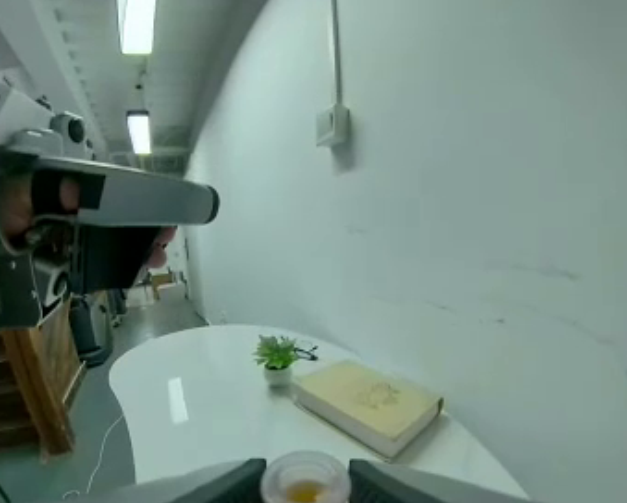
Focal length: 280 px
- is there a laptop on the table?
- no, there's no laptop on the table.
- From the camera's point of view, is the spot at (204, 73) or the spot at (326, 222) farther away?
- the spot at (204, 73)
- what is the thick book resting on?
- the white table
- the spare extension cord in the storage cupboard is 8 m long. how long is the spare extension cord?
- the spare extension cord is 8 m long.
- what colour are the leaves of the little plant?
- the leaves are green.
